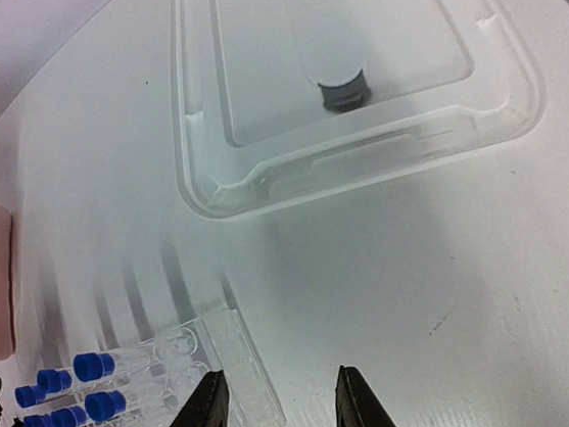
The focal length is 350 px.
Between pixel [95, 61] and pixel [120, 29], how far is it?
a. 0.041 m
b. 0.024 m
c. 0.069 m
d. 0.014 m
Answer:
a
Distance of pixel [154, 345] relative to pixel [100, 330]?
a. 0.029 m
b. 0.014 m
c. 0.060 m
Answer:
c
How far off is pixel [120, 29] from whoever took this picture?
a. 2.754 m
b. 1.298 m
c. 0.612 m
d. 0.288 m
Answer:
d
